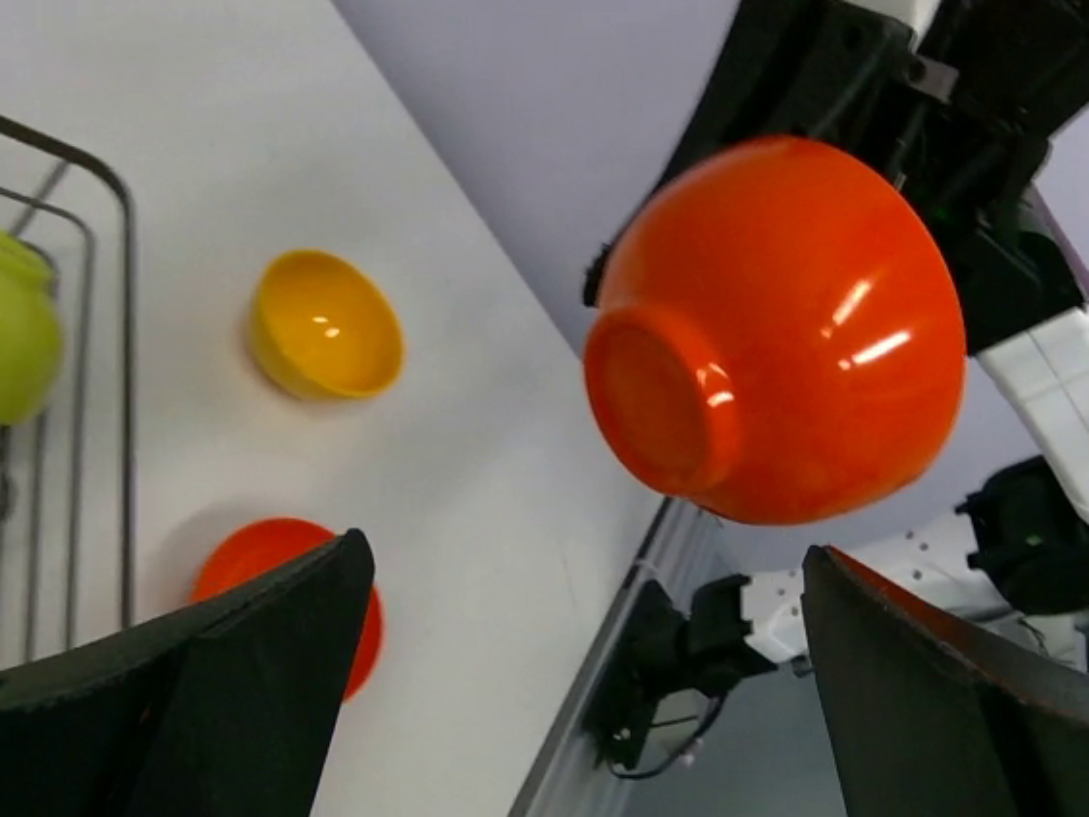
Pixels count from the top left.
[request] Check whether the width of the glossy orange-red plastic bowl at column 773, row 361 is under 5 inches.
[reply] yes
[request] What's the 3D distance the glossy orange-red plastic bowl at column 773, row 361 to the lime green bowl at column 31, row 338? Roughly is fine. Spell it out.
[reply] twelve inches
[request] What is the distance between the camera and the glossy orange-red plastic bowl at column 773, row 361? Roughly is fine. Spell it out.
[reply] seven inches
[request] Depth reading at the orange bowl at column 259, row 548? Roughly is fine. Spell it out.
[reply] seventeen inches
